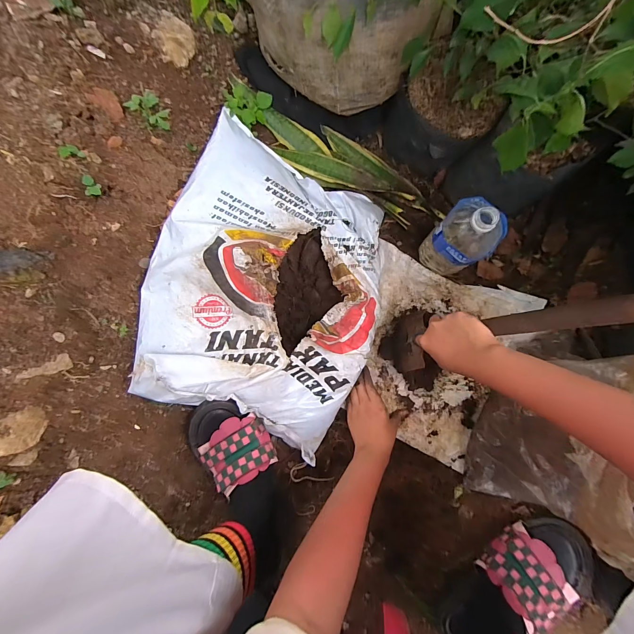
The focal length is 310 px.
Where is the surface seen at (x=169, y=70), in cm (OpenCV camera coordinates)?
(-25.9, -43.2, 55.1)

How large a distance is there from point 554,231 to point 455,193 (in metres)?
0.19

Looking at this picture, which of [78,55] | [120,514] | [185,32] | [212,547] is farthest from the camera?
[185,32]

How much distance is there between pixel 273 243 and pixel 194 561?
402 mm

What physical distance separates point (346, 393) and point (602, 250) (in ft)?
1.67

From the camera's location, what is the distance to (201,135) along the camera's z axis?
22.24 inches

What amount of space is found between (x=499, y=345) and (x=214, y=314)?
39.7 cm

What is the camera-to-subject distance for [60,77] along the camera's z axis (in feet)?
1.51

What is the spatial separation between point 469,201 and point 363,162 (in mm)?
245

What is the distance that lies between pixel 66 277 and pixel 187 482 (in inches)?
15.16

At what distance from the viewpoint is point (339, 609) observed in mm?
304

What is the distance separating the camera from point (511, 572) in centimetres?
45.5

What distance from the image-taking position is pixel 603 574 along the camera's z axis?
459 millimetres

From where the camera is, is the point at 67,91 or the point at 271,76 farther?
the point at 271,76

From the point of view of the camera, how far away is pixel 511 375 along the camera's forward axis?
34.6 centimetres

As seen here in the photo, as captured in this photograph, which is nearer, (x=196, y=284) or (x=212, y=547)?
(x=212, y=547)

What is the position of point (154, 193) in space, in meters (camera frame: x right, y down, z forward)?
(-0.258, -0.196, 0.496)

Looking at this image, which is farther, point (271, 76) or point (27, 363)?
point (271, 76)

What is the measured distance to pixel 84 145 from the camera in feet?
1.45

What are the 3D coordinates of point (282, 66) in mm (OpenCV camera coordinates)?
(-57, -415, 520)

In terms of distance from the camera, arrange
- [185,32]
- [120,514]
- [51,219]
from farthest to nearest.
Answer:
[185,32], [51,219], [120,514]

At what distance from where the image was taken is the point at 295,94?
0.57 metres

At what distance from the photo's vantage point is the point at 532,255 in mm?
582
